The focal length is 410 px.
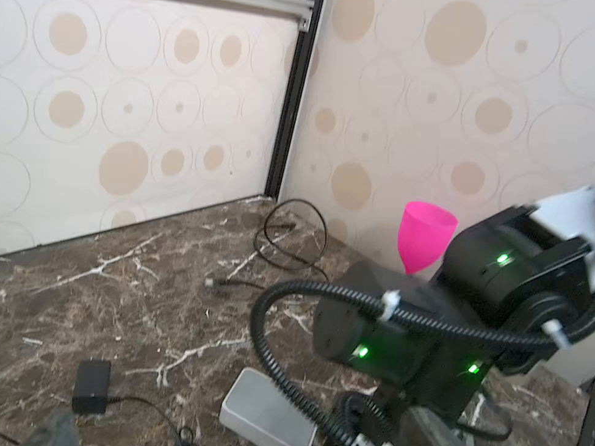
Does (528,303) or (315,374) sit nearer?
(528,303)

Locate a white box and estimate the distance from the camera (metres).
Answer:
[271,434], 0.453 metres

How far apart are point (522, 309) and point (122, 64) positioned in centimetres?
66.0

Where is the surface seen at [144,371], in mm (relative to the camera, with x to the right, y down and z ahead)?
(-192, 172, 496)

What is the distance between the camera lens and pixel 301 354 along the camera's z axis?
60.3cm

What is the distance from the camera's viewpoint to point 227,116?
2.953 feet

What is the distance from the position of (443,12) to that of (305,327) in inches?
23.44

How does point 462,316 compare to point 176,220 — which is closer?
point 462,316

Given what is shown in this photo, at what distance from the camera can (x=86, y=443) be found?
0.404m

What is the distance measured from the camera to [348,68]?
929mm

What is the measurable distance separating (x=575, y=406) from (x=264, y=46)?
807 mm

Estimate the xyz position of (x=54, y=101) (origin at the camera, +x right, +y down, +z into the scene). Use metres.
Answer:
(-0.392, -0.182, 0.601)

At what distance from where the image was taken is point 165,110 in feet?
2.519

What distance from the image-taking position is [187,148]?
84.9 centimetres

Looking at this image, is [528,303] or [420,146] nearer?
[528,303]

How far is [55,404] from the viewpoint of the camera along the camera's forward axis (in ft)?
1.400

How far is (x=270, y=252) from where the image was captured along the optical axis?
813mm

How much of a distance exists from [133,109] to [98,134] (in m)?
0.078
